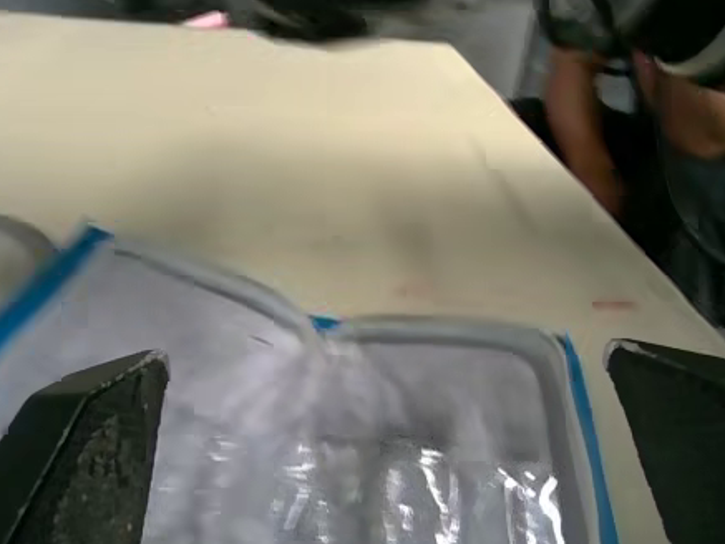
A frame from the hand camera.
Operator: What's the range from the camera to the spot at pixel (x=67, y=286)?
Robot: About 8.0 in.
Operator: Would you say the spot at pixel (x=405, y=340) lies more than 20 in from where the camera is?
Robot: Nope.
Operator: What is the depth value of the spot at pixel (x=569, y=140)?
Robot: About 33.8 in.
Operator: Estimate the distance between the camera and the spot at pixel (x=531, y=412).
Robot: About 7.9 in.
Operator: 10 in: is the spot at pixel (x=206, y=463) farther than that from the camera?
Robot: Nope.
